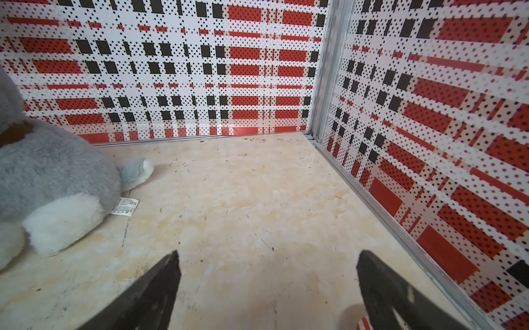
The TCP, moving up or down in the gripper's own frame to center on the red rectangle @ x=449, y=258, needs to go 134 millimetres down.
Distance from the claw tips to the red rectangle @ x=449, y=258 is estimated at 306 millimetres.
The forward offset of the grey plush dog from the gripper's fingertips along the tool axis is 115 millimetres.
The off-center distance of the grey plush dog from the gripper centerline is 235 millimetres to the left.
